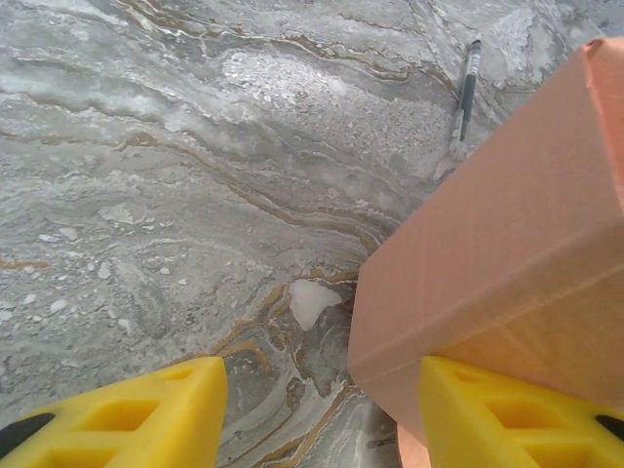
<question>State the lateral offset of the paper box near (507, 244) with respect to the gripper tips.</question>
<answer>right 0.035 metres</answer>
